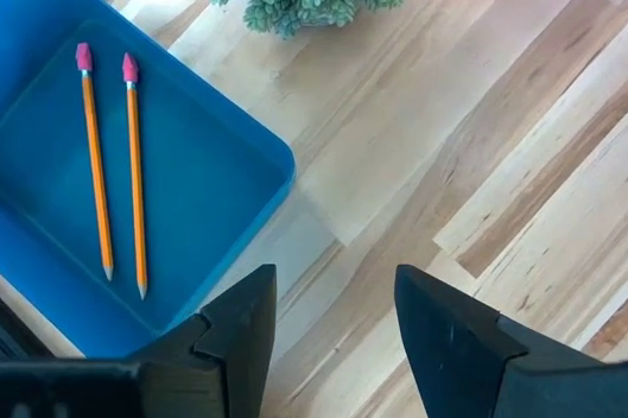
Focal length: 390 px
With the gripper at the image centre, which of its sides is more likely to bump the plain pink eraser at <129, 63>, right or left?

left

To separate the orange pencil at <82, 52> from the gripper, is it good advice to move the orange pencil at <82, 52> toward the camera image's right?

no

